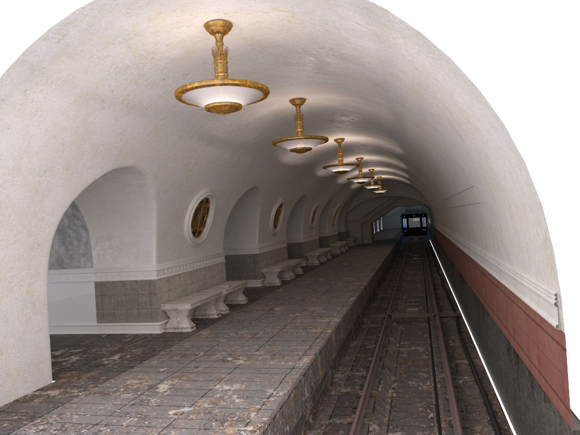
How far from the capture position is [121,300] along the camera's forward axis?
9257 millimetres

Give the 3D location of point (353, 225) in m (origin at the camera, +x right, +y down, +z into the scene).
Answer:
(4.33, 0.52, 34.41)

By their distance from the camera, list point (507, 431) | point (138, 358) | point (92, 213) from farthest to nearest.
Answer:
point (92, 213) > point (138, 358) > point (507, 431)

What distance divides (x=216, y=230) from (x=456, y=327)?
6.37 metres

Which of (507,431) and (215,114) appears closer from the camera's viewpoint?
(507,431)

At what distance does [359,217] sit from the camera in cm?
3355

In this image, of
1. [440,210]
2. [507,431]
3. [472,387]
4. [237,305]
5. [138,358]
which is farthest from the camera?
[440,210]

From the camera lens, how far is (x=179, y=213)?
32.1 feet

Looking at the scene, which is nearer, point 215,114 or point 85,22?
point 85,22

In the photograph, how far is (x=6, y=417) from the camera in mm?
5267

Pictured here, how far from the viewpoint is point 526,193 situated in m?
3.87

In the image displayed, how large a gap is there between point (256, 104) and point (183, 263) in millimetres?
3580

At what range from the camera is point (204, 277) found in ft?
36.4

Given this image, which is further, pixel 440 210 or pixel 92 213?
pixel 440 210

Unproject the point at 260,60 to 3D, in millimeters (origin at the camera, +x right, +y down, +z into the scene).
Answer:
(-394, -2074, 6653)

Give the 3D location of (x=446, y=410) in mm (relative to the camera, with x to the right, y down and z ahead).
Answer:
(2208, 2727, 7081)

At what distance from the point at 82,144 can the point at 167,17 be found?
2182mm

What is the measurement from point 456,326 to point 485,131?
9150mm

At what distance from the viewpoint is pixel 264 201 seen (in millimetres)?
14802

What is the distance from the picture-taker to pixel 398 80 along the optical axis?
5.75m

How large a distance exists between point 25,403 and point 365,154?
533 inches

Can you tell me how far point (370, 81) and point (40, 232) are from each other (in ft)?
15.2

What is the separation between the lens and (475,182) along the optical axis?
21.1ft
